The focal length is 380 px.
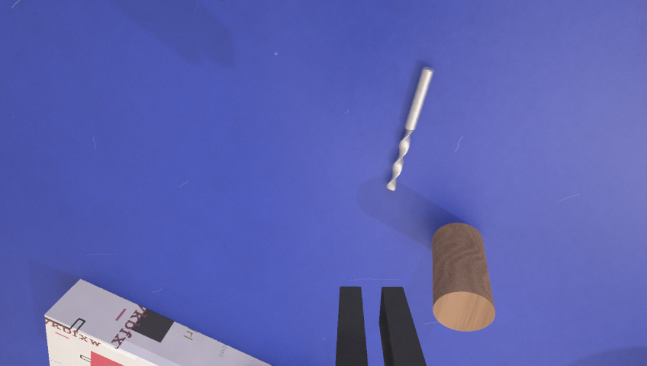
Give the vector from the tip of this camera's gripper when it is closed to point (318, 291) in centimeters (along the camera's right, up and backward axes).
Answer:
(-1.6, -3.1, -12.2)

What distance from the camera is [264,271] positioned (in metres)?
0.227

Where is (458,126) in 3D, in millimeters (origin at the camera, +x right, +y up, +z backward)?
(54, 23, -153)

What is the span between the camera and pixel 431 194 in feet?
0.568

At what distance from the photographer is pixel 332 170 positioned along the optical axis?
0.178 m

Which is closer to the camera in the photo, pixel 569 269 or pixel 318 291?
pixel 569 269

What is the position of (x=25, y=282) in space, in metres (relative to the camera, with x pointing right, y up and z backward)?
(-0.232, -0.077, -0.298)

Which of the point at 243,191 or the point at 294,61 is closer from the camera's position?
the point at 294,61

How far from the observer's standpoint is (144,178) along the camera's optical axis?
20.9 cm

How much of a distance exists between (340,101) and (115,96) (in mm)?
110

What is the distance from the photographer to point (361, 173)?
176 millimetres

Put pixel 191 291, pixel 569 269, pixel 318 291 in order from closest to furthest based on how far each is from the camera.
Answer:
1. pixel 569 269
2. pixel 318 291
3. pixel 191 291

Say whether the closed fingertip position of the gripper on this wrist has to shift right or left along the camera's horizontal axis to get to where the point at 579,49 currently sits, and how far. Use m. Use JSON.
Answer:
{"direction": "right", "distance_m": 0.074}

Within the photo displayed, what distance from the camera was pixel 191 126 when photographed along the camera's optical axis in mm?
183

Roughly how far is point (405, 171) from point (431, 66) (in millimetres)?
47

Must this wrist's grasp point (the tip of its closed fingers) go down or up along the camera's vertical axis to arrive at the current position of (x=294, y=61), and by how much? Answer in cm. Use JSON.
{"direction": "up", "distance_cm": 8.2}

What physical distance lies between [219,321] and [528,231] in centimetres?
20.4

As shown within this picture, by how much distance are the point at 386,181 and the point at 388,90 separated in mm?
43

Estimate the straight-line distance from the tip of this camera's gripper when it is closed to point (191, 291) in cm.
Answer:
18.6

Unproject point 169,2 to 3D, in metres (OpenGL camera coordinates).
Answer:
(-0.062, 0.072, -0.153)

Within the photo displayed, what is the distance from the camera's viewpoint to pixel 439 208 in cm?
17.6

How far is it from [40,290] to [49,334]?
0.053m

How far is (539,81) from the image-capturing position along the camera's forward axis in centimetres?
13.8

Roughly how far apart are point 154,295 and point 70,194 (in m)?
0.088

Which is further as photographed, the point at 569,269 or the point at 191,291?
the point at 191,291

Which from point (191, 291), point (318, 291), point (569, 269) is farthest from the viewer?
point (191, 291)

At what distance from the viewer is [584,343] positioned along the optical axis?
0.659 ft
